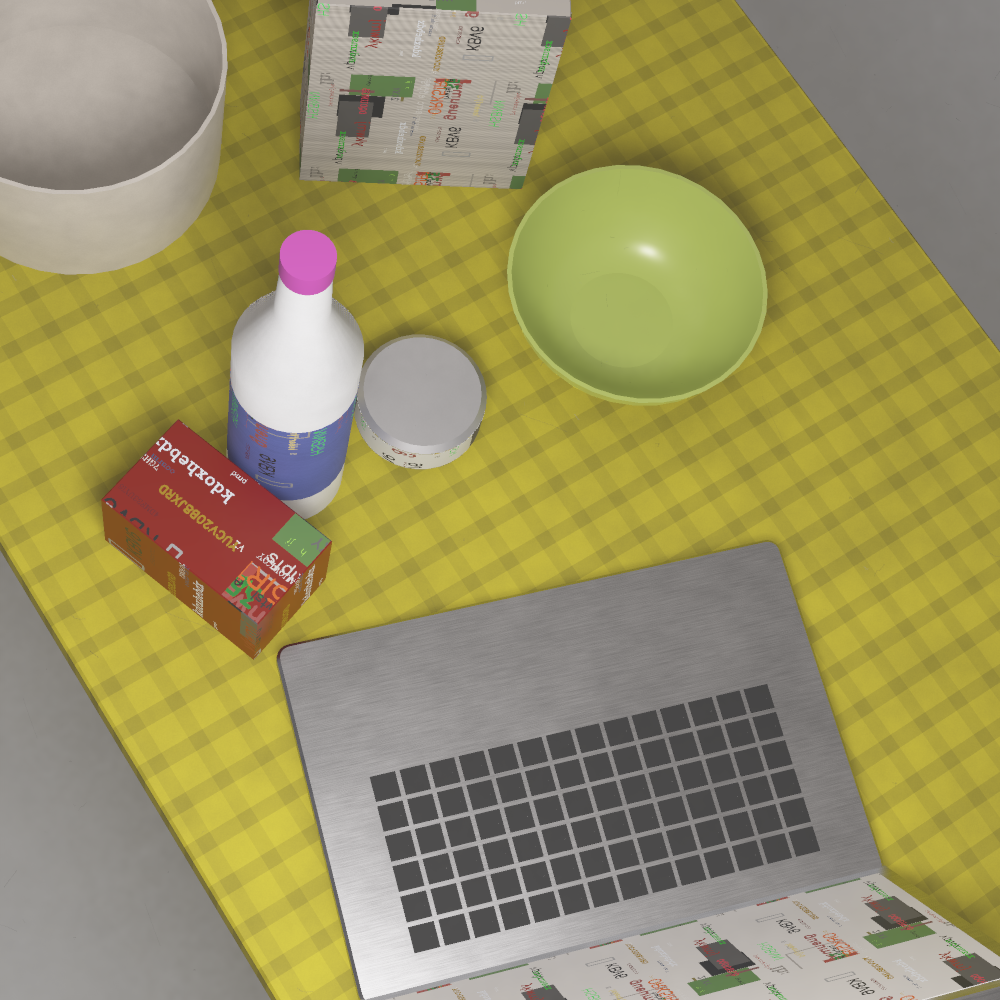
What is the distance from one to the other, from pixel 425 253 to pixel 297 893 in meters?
0.446

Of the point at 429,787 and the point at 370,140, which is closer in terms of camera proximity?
the point at 429,787

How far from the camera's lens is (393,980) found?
130.4 centimetres

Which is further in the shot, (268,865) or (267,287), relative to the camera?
(267,287)

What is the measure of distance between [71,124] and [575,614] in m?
0.481

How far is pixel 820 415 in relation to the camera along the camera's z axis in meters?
1.490

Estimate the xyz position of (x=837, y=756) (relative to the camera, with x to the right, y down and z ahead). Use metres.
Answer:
(0.215, 0.163, 1.391)

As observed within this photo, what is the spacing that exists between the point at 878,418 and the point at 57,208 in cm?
56.5

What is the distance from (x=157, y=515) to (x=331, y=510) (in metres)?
0.136

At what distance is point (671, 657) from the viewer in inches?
55.14

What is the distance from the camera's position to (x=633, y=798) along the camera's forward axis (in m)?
1.363

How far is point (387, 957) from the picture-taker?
1308 mm

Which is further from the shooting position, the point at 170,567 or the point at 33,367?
the point at 33,367

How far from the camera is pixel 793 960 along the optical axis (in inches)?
49.02

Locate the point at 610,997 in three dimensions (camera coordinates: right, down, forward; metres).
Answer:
(0.063, 0.282, 1.237)

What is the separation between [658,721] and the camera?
54.44 inches

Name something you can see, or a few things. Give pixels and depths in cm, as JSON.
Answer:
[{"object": "bowl", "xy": [636, 285], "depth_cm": 150.3}, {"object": "box", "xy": [427, 89], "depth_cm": 139.6}]

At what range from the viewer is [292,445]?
1.290 metres
